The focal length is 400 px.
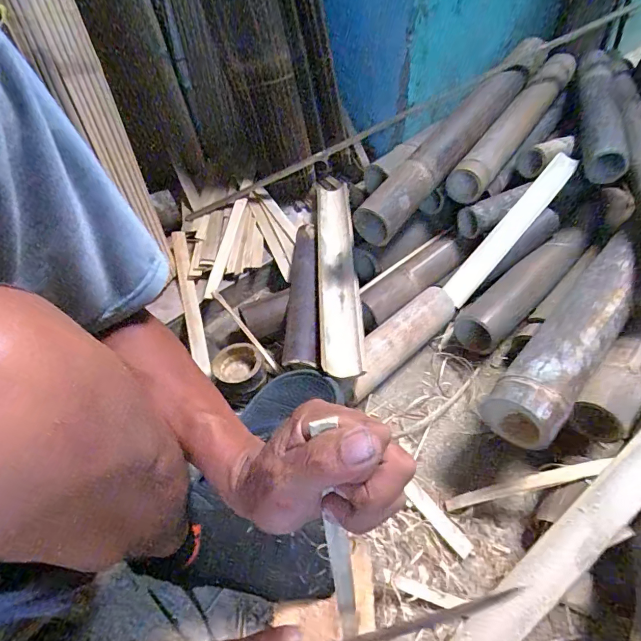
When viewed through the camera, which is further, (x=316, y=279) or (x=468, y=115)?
(x=468, y=115)

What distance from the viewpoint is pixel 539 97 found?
923 mm

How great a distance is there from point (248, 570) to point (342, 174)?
70.5cm

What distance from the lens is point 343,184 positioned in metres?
0.851

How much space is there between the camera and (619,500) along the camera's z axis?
0.448 m

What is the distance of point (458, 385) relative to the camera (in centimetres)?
64.0

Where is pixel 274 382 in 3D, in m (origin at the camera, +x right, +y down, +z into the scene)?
(-0.067, 0.091, 0.593)

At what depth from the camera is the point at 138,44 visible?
82.0 centimetres

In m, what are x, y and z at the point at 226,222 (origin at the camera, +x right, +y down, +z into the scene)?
(-0.182, -0.189, 0.789)

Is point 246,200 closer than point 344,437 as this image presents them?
No

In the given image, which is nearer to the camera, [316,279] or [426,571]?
[426,571]

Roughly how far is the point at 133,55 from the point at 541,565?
1096mm

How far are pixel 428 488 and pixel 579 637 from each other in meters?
0.212

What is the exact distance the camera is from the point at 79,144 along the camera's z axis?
0.800 ft

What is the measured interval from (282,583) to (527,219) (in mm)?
710

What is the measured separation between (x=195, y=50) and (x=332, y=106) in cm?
28.7

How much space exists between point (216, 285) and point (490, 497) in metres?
0.537

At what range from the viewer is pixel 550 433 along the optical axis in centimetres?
47.4

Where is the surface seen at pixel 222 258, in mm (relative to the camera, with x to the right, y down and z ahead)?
(-180, -114, 752)

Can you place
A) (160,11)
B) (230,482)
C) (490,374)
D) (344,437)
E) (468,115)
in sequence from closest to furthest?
(344,437)
(230,482)
(490,374)
(160,11)
(468,115)

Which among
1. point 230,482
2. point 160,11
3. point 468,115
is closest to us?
point 230,482

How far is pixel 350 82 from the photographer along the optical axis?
2.159 feet

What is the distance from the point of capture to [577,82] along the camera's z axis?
91.0 cm
